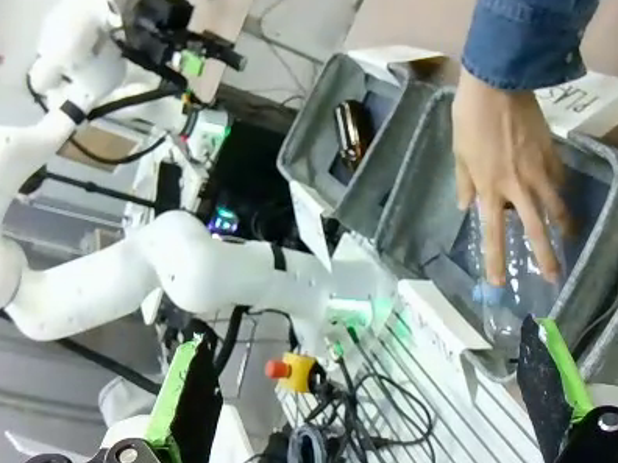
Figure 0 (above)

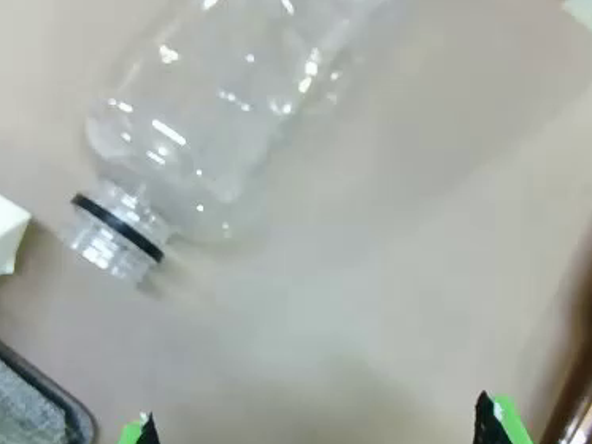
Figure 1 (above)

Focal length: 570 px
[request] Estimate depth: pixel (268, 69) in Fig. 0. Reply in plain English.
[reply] The depth is 221.7 cm.
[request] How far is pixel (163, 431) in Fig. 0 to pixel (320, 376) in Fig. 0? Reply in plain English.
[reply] 101.0 cm or so.
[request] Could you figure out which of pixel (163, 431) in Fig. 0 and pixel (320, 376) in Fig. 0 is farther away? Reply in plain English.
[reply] pixel (320, 376) in Fig. 0
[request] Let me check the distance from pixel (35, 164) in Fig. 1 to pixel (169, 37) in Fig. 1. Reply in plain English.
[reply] Approximately 8.7 cm.
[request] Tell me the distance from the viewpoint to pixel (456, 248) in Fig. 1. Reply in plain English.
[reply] Approximately 26.6 cm.
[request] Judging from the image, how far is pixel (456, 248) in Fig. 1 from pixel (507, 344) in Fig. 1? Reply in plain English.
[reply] I get 5.3 cm.
